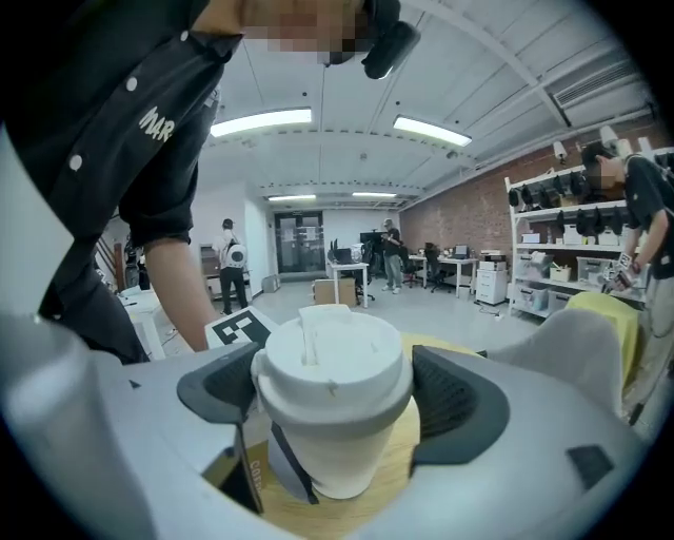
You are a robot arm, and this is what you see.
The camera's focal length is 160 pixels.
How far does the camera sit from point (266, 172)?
3293 mm

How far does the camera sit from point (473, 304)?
2340 mm

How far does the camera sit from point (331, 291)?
2845 mm

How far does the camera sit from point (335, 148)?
2593 mm

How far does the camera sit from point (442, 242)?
3839 mm

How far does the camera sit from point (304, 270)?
5719 mm

